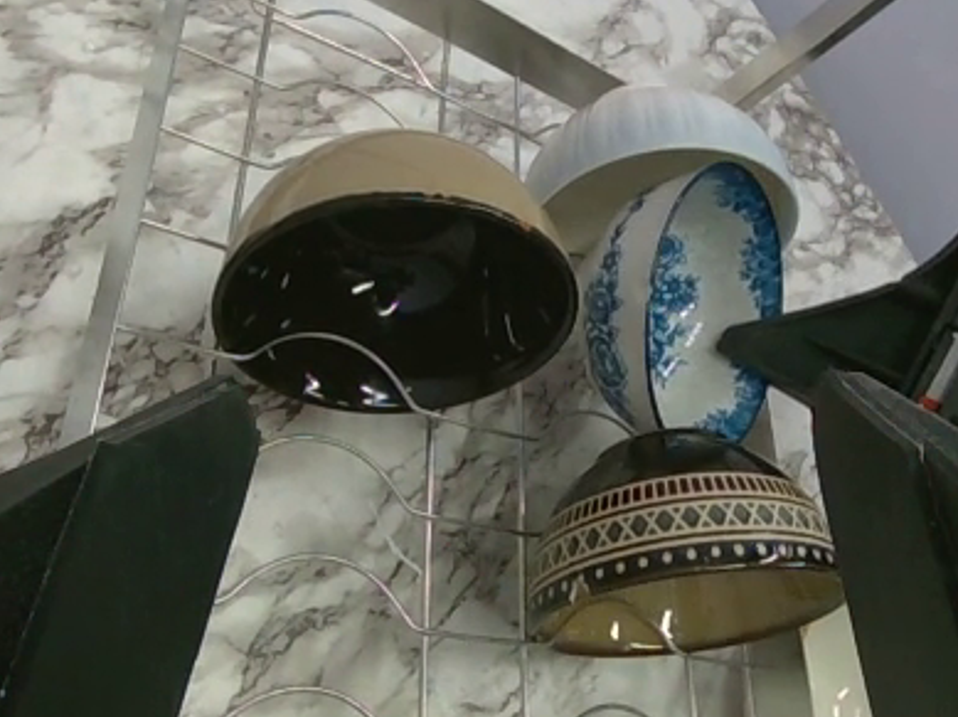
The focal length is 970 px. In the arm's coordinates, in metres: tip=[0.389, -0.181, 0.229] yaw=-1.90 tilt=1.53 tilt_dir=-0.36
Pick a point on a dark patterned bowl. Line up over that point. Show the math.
Dark patterned bowl: pixel (680, 545)
Going straight down, the gripper lands at: (93, 675)
Offset right in the picture ≈ 0.130 m
Offset up in the picture ≈ 0.036 m
Picture right, in the arm's axes = (cos(yaw), sin(yaw)) = (cos(-1.90), sin(-1.90)) = (-0.323, -0.946)
Picture up, in the arm's axes = (-sin(yaw), cos(yaw)) = (0.946, -0.323)
Move = offset right * picture right + offset up * picture up = 0.130 * (-0.323, -0.946) + 0.036 * (0.946, -0.323) = (-0.008, -0.135) m
Goal = tip + move = (0.389, -0.181) + (-0.008, -0.135) = (0.381, -0.316) m
Length of the move = sqrt((-0.008)^2 + (-0.135)^2) = 0.135 m
Lined up already (within 0.02 m)? 0.135 >= 0.02, so no
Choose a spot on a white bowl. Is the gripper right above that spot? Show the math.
White bowl: pixel (644, 136)
Going straight down, the gripper lands at: (93, 675)
Offset right in the picture ≈ 0.108 m
Offset up in the picture ≈ 0.183 m
Picture right, in the arm's axes = (cos(yaw), sin(yaw)) = (cos(-1.90), sin(-1.90)) = (-0.323, -0.946)
Picture up, in the arm's axes = (-sin(yaw), cos(yaw)) = (0.946, -0.323)
Move = offset right * picture right + offset up * picture up = 0.108 * (-0.323, -0.946) + 0.183 * (0.946, -0.323) = (0.138, -0.161) m
Goal = tip + move = (0.389, -0.181) + (0.138, -0.161) = (0.527, -0.342) m
Length of the move = sqrt(0.138^2 + (-0.161)^2) = 0.212 m
Lined up (within 0.02 m)? 0.212 >= 0.02, so no
